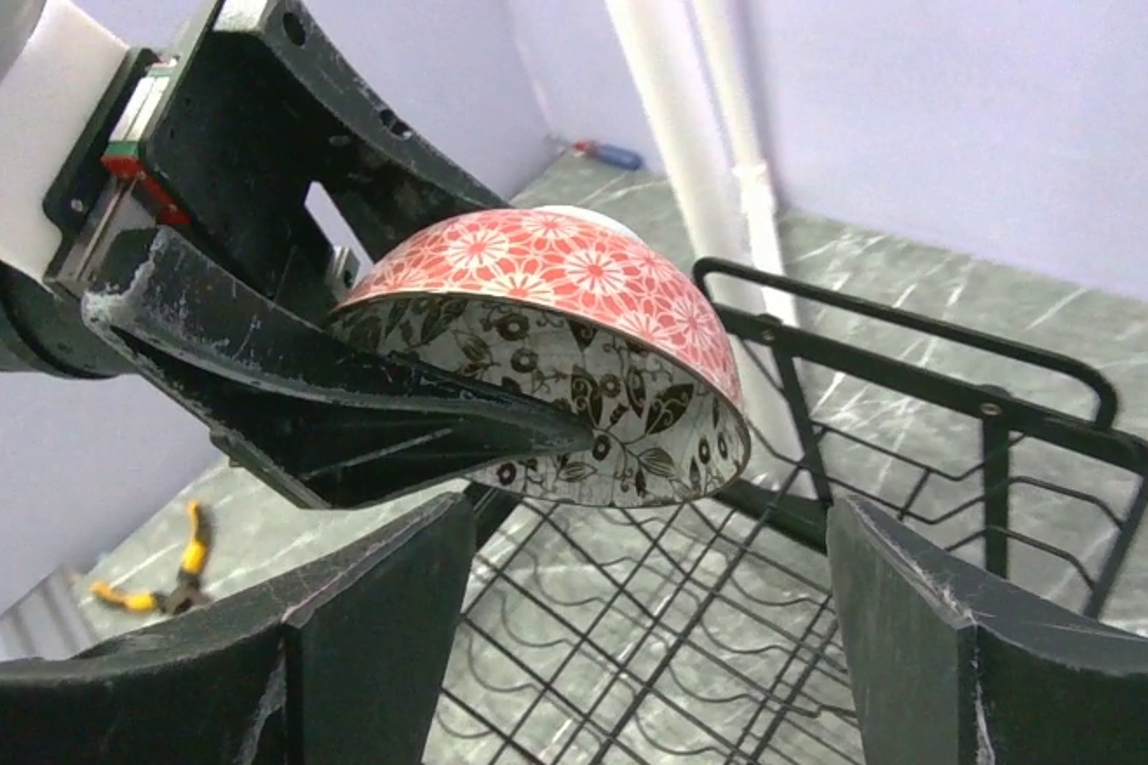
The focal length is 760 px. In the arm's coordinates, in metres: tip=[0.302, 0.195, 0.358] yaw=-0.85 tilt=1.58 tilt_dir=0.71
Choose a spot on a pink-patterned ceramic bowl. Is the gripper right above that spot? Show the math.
Pink-patterned ceramic bowl: at (525, 297)
Going straight down, the gripper lands: below the image
Gap right in the image ≈ -0.021 m
Gap up in the image ≈ 0.040 m
Image right, in the arm's axes = (cos(yaw), sin(yaw)) = (cos(-0.85), sin(-0.85)) = (0.660, -0.751)
Image up, in the arm's axes = (-sin(yaw), cos(yaw)) = (0.751, 0.660)
Move = gap right × image right + gap up × image up = -0.021 × (0.660, -0.751) + 0.040 × (0.751, 0.660) = (0.016, 0.042) m
Goal = tip + move = (0.302, 0.195) + (0.016, 0.042) = (0.318, 0.237) m
Distance to move = √(0.016² + 0.042²) = 0.045 m
Lined up (within 0.02 m)? 0.045 ≥ 0.02, so no
